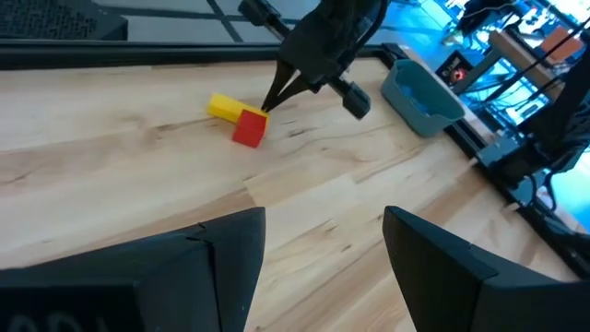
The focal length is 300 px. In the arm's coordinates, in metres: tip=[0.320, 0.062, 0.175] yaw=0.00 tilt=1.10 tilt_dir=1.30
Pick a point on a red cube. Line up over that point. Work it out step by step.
Red cube: pixel (251, 125)
Going straight down, the gripper lands at: (204, 324)
Offset right in the image ≈ 0.007 m
Offset up in the image ≈ 0.203 m
Image right, in the arm's axes = (cos(yaw), sin(yaw)) = (cos(0.00), sin(0.00)) = (1.000, 0.000)
Image up, in the arm's axes = (-sin(yaw), cos(yaw)) = (0.000, 1.000)
Move = offset right × image right + offset up × image up = 0.007 × (1.000, 0.000) + 0.203 × (0.000, 1.000) = (0.007, 0.203) m
New position = tip + move = (0.320, 0.062) + (0.007, 0.203) = (0.327, 0.265) m
Length of the move = √(0.007² + 0.203²) = 0.203 m
Lined up already (within 0.02 m)? 0.203 ≥ 0.02, so no
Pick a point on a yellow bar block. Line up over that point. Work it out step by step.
Yellow bar block: pixel (226, 109)
Going straight down, the gripper lands at: (204, 324)
Offset right in the image ≈ -0.023 m (measured in the arm's xy plane; from this camera angle, the point appears right of the landing spot)
Offset up in the image ≈ 0.230 m
Image right, in the arm's axes = (cos(yaw), sin(yaw)) = (cos(0.00), sin(0.00)) = (1.000, 0.000)
Image up, in the arm's axes = (-sin(yaw), cos(yaw)) = (0.000, 1.000)
Move = offset right × image right + offset up × image up = -0.023 × (1.000, 0.000) + 0.230 × (0.000, 1.000) = (-0.023, 0.230) m
New position = tip + move = (0.320, 0.062) + (-0.023, 0.230) = (0.297, 0.292) m
Length of the move = √((-0.023)² + 0.230²) = 0.231 m
Lined up already (within 0.02 m)? 0.231 ≥ 0.02, so no
